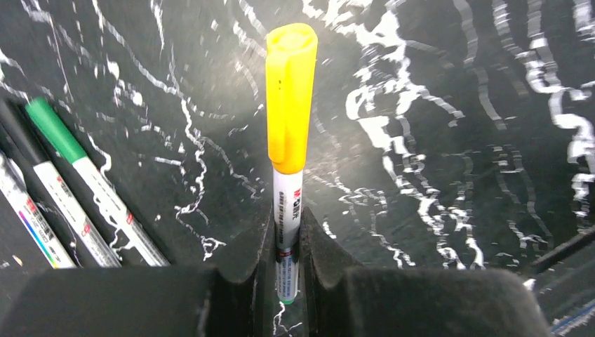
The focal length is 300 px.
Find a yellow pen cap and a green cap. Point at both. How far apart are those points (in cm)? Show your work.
Yellow pen cap: at (292, 41), depth ≈ 7.4 cm
Green cap: at (46, 119), depth ≈ 18.2 cm
Difference in the image plane ≈ 14.9 cm
Depth difference = 18.2 - 7.4 = 10.8 cm
Distance = √(difference in the image plane² + depth difference²) = √(14.9² + 10.8²) = 18.4 cm
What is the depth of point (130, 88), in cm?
19.4
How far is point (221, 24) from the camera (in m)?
0.194
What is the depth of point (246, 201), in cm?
22.0
